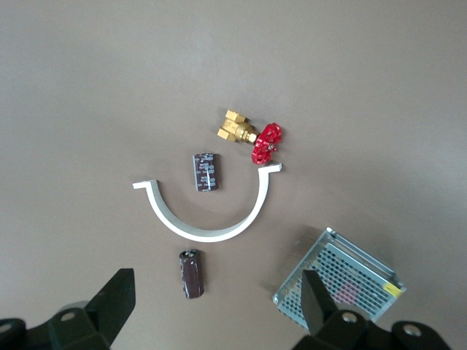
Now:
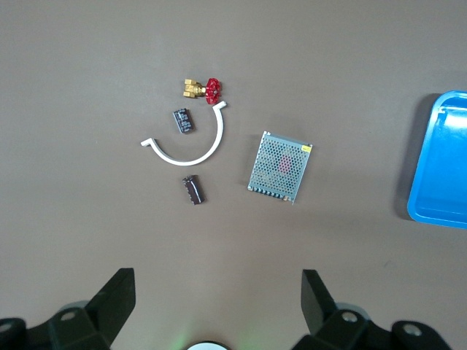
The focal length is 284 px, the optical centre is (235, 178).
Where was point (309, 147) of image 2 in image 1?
[398, 289]
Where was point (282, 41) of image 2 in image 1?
[412, 93]
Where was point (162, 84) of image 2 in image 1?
[191, 103]
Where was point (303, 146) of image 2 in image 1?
[388, 285]
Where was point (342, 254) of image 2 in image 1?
out of view
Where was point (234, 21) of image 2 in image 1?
[341, 36]
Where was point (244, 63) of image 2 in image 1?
[334, 112]
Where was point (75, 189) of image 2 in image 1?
[32, 209]
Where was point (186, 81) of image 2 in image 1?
[229, 113]
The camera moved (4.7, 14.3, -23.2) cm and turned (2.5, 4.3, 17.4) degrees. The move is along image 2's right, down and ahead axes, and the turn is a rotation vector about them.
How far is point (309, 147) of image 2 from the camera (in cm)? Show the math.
In image 1: (398, 289)
Lens distortion: small
Without the rotation = (398, 289) rotated by (-2.5, -4.3, -17.4) degrees = (399, 249)
Shift in y = 249 - 147 = 102 px
Pixels from centre = 249 - 178 = 71 px
Depth = (focal length * move down - pixels from centre * move ahead) / shift = (284 * 14.3 - 71 * (-23.2)) / 102 = (4061.2 - (-1647.2)) / 102 = 5708.4 / 102 = 56.0 cm
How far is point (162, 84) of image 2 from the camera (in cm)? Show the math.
In image 1: (191, 103)
Lens distortion: small
Without the rotation = (191, 103) rotated by (-2.5, -4.3, -17.4) degrees = (151, 135)
Shift in y = 135 - 84 = 51 px
Pixels from centre = 135 - 178 = -43 px
Depth = (focal length * move down - pixels from centre * move ahead) / shift = (284 * 14.3 - (-43) * (-23.2)) / 51 = (4061.2 - 997.6) / 51 = 3063.6 / 51 = 60.1 cm
